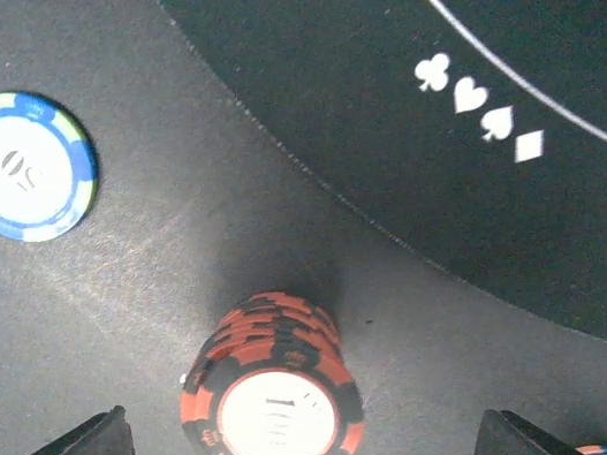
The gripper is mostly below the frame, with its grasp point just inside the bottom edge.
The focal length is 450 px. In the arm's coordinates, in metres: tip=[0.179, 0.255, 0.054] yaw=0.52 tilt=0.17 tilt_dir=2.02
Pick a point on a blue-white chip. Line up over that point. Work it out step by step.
Blue-white chip: at (21, 158)
Going straight down, the gripper lands at: (303, 412)
Error right in the image ≈ -0.076 m
Error up in the image ≈ 0.058 m
Image right, in the arm's axes = (cos(yaw), sin(yaw)) = (cos(0.52), sin(0.52)) = (0.868, 0.497)
Image up, in the arm's axes = (-sin(yaw), cos(yaw)) = (-0.497, 0.868)
Move = error right × image right + error up × image up = -0.076 × (0.868, 0.497) + 0.058 × (-0.497, 0.868) = (-0.095, 0.013) m
Target = tip + move = (0.179, 0.255) + (-0.095, 0.013) = (0.084, 0.268) m
Distance to move = √((-0.095)² + 0.013²) = 0.096 m
Lined up before moving (within 0.02 m)? 0.096 ≥ 0.02, so no
